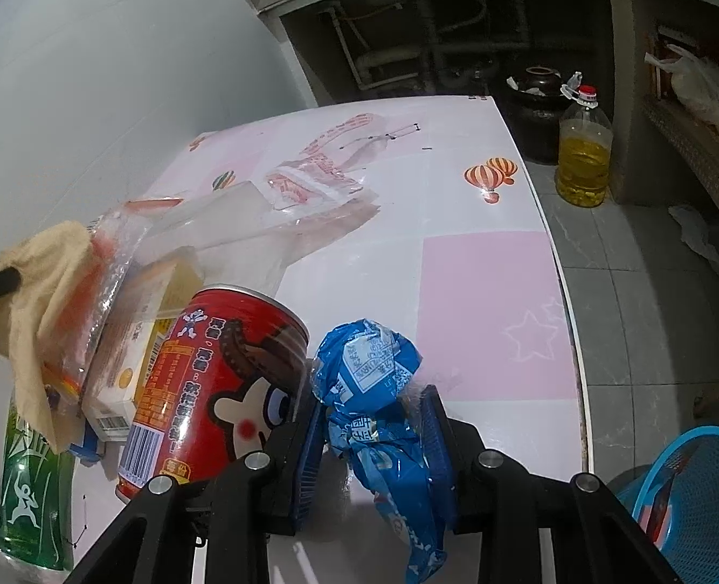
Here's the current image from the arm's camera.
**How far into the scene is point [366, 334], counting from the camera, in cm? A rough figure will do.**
Somewhere near 10 centimetres.

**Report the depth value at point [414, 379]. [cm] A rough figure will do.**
Depth: 14 centimetres.

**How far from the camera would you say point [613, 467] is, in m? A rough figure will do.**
Estimated at 0.40 metres.

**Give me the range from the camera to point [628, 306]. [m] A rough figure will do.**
Depth: 0.57 metres.

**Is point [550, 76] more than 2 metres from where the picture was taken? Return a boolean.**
false

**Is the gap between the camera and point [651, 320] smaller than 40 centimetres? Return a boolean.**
false

